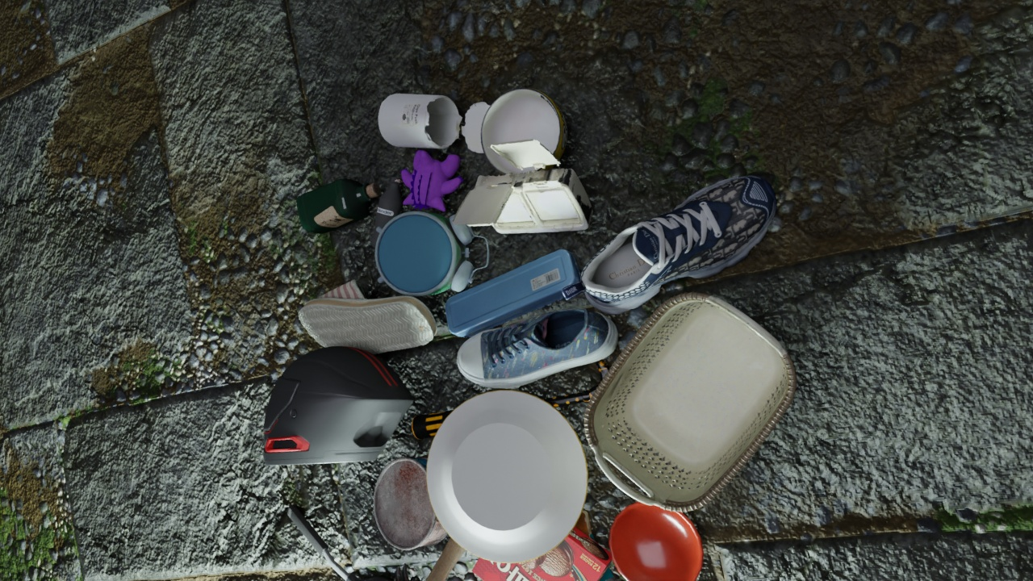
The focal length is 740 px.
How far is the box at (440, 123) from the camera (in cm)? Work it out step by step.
Edges: (378, 118), (482, 125)
True size across the line of sight ≈ 14.9 cm
Size in pixels = √((482 - 378)² + (125 - 118)²) = 104 px
Distance = focal length · true size / size in pixels = 740 · 14.9 / 104 = 106.0 cm
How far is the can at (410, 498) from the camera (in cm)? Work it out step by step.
Edges: (391, 461), (419, 548)
True size across the line of sight ≈ 13.4 cm
Size in pixels = √((419 - 391)² + (548 - 461)²) = 91 px
Distance = focal length · true size / size in pixels = 740 · 13.4 / 91 = 109.0 cm
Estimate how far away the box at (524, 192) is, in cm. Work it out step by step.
Edges: (458, 208), (591, 208)
True size across the line of sight ≈ 16.9 cm
Size in pixels = 591 - 458 = 133 px
Distance = focal length · true size / size in pixels = 740 · 16.9 / 133 = 94.0 cm
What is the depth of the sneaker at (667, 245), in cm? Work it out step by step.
Edges: (584, 293), (776, 198)
True size across the line of sight ≈ 25.7 cm
Size in pixels = √((776 - 584)² + (293 - 198)²) = 214 px
Distance = focal length · true size / size in pixels = 740 · 25.7 / 214 = 88.9 cm
